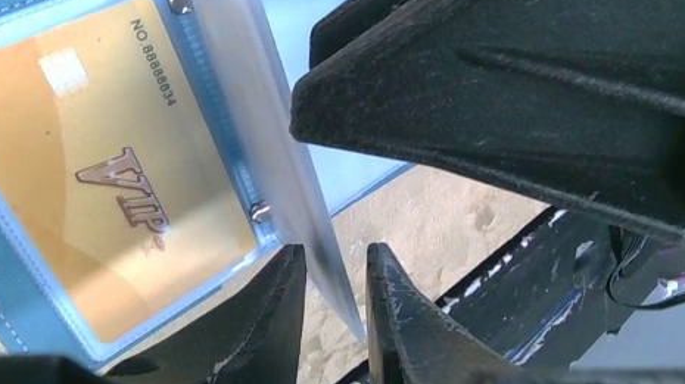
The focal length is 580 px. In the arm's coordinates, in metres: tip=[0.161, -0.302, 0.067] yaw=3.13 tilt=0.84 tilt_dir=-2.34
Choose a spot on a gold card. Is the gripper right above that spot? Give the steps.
Gold card: pixel (80, 116)
Where the gripper would land: (266, 216)
Error right in the picture ~ -0.045 m
Error up in the picture ~ 0.032 m
Picture right, in the arm's axes = (cos(yaw), sin(yaw)) = (cos(3.13), sin(3.13)) = (-1.000, 0.012)
Picture up, in the arm's axes = (-sin(yaw), cos(yaw)) = (-0.012, -1.000)
Move = error right * picture right + error up * picture up = -0.045 * (-1.000, 0.012) + 0.032 * (-0.012, -1.000) = (0.045, -0.033) m
Goal = tip + move = (0.161, -0.302) + (0.045, -0.033) = (0.206, -0.335) m
Length of the move = sqrt(0.045**2 + (-0.033)**2) = 0.056 m
Lined up (within 0.02 m)? 0.056 >= 0.02, so no
